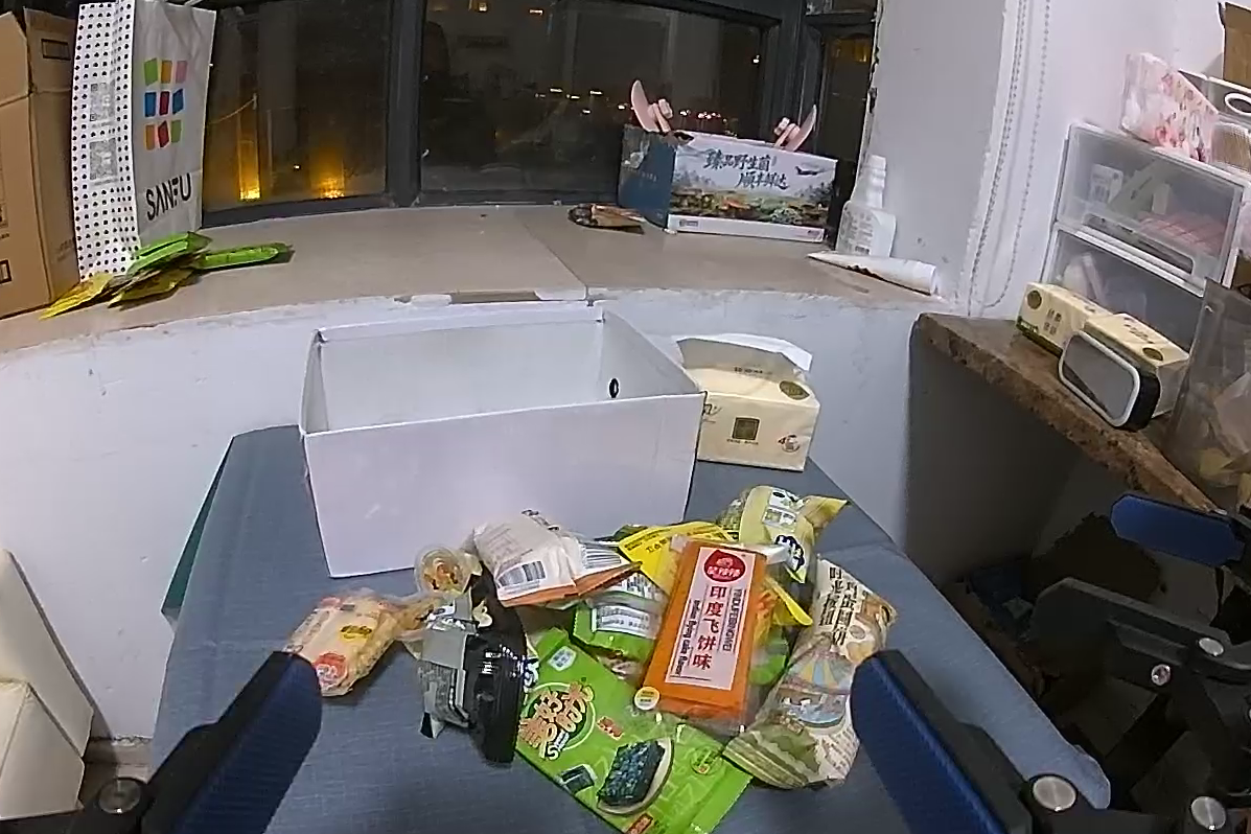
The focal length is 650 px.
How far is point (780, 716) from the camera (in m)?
0.318
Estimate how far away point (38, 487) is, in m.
0.551
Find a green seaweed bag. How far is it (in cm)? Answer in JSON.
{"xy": [614, 744], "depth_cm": 32.7}
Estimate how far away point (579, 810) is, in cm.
30.8
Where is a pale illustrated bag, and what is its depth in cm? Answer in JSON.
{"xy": [817, 687], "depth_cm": 34.2}
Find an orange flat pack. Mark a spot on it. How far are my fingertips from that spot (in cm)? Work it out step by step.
Where the fingertips would meet: at (590, 637), depth ≈ 13.1 cm
Orange flat pack: at (704, 631), depth ≈ 35.8 cm
Ahead = object depth - fingertip depth = 35.8 - 13.1 = 22.7 cm
Right of the fingertips ≈ 6.5 cm
Down from the fingertips ≈ 5.8 cm
Total distance = √(ahead² + right² + down²) = √(22.7² + 6.5² + 5.8²) = 24.3 cm
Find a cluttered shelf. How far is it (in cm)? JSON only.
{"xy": [1126, 425], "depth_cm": 51.3}
